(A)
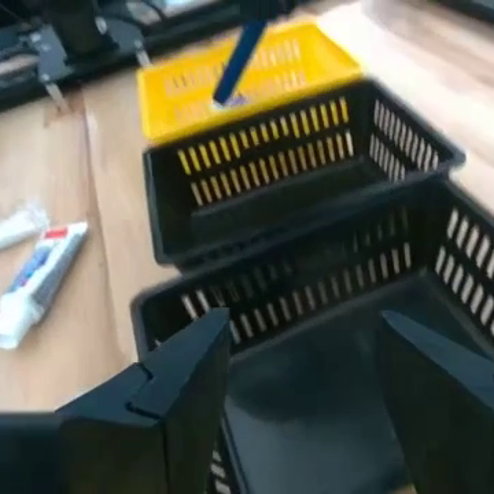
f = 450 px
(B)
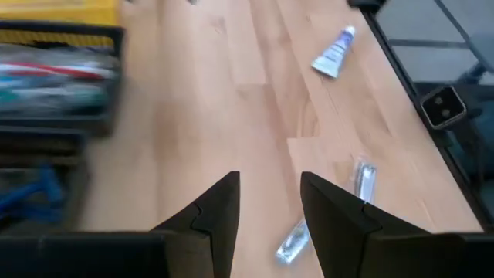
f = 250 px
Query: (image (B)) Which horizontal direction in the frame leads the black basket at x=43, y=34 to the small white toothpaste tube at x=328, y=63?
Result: right
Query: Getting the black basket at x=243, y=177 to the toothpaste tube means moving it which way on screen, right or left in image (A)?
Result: left
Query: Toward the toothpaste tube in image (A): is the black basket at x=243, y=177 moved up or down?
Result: down
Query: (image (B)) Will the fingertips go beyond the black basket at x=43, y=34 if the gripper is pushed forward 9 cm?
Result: no
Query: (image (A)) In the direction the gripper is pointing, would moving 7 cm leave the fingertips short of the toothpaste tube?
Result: yes
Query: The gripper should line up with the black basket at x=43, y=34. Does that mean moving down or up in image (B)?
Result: up
